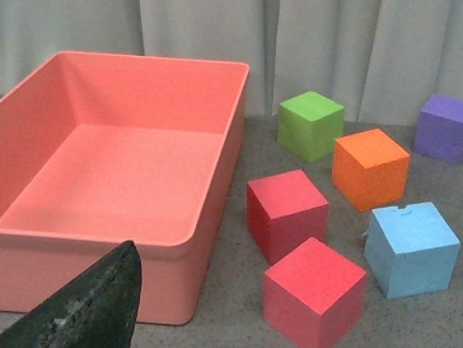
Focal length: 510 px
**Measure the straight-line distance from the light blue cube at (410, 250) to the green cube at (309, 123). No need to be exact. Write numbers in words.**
twenty-four centimetres

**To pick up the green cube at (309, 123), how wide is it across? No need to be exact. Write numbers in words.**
eight centimetres

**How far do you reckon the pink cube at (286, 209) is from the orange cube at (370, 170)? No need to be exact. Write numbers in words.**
twelve centimetres

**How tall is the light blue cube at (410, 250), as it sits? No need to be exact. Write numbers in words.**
six centimetres

